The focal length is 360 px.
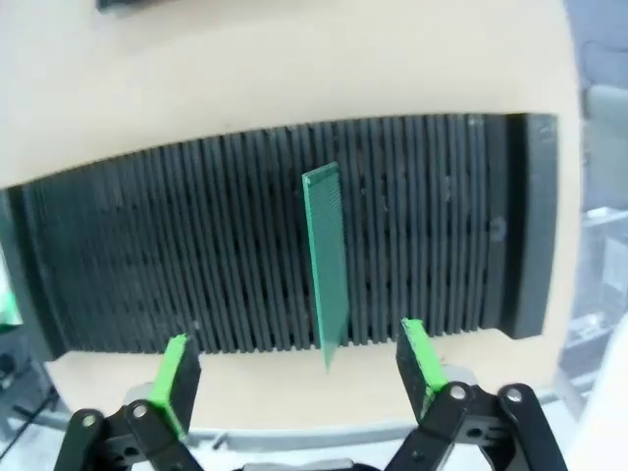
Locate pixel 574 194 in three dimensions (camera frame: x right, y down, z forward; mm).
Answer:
(235, -45, 259)

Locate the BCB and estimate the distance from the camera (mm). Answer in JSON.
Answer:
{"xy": [326, 259], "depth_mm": 207}

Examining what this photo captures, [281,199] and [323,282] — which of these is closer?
[323,282]

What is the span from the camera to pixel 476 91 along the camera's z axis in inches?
9.44

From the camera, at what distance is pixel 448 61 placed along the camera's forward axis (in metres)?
0.234

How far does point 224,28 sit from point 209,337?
0.248 metres

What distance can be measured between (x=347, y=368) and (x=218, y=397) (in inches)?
5.25

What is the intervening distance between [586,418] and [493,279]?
0.361 meters

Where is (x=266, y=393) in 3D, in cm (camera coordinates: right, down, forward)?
(-4.7, 14.4, 32.0)

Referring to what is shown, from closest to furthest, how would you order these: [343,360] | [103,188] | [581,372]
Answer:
[103,188]
[343,360]
[581,372]

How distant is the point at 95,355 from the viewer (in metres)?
0.317

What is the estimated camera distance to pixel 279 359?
12.10 inches

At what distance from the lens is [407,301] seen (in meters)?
0.267

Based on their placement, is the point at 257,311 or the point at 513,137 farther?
the point at 257,311

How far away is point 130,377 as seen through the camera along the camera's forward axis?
0.321 metres

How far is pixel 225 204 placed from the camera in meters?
0.248

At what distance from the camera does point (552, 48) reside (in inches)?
8.79

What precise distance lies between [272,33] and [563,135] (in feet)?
0.843
